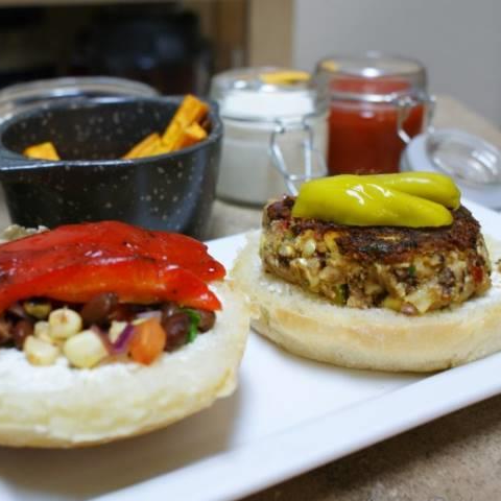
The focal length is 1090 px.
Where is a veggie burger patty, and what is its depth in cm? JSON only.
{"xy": [377, 261], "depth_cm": 39.9}
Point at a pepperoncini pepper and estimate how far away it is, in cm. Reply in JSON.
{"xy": [379, 199], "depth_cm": 40.7}
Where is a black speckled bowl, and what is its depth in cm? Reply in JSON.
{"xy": [96, 168], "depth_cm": 46.0}
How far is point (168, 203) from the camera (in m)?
0.485
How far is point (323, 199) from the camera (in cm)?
41.2
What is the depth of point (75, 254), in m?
0.374
